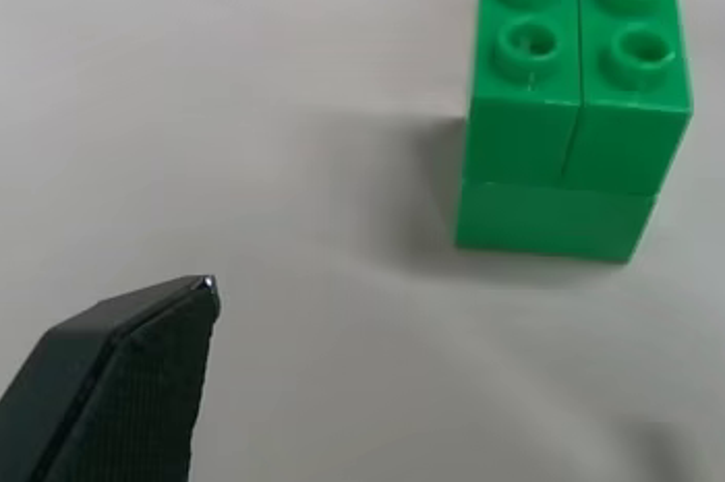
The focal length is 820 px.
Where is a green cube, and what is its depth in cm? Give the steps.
Pixel: (527, 34)
Opposite edges: (475, 63), (579, 72)
Span in pixels = √((579 − 475)² + (72 − 63)²) = 104 px
Physical span ≈ 1.5 cm
Depth = focal length × physical span ÷ span in pixels = 820 × 1.5 ÷ 104 = 11.8 cm
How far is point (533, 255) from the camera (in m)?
0.14
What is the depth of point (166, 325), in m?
0.09
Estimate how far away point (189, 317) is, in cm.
9.2
